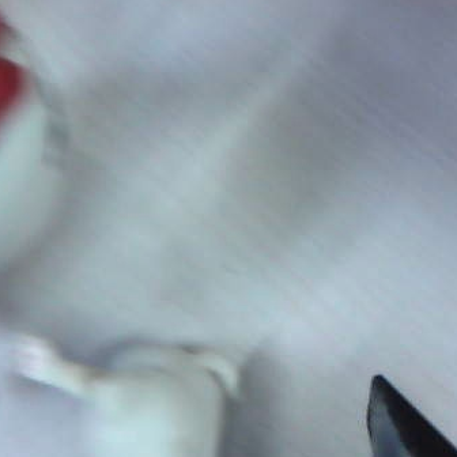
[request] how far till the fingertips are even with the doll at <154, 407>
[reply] Roughly 2.5 cm.
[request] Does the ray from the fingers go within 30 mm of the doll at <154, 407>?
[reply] No.
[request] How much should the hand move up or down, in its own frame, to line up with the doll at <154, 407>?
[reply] Down 4.0 cm.
